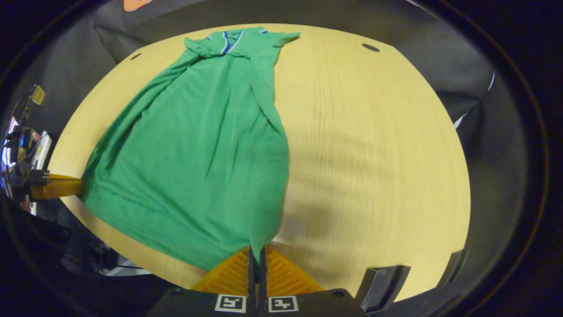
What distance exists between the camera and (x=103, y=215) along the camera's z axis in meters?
0.136

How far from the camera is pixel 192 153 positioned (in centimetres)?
18.1

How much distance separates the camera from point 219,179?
167mm

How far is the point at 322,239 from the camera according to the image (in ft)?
0.470

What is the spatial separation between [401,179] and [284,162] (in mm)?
136

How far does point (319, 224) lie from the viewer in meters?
0.150

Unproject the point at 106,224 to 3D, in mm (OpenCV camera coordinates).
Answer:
(-233, 88, 136)

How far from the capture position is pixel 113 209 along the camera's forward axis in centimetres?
14.2

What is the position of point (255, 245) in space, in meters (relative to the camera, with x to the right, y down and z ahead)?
(-0.019, 0.080, 0.130)

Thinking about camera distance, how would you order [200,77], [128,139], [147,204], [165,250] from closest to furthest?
[165,250] → [147,204] → [128,139] → [200,77]

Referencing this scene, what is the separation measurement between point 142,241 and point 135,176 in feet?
0.288

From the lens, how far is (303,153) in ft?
0.605

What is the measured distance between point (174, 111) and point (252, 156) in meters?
0.142

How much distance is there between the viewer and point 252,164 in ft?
0.574

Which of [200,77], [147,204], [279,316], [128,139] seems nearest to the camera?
[279,316]

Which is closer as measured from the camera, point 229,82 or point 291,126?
point 291,126

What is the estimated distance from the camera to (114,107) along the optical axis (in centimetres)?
25.2

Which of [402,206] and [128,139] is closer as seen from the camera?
[402,206]

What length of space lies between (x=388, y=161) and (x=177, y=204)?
23.2 cm

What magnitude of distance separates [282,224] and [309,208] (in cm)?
3.0

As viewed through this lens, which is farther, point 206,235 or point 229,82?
point 229,82

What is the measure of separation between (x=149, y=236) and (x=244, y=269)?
0.121 metres

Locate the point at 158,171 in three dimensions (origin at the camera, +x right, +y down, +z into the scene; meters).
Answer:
(-0.137, 0.012, 0.169)
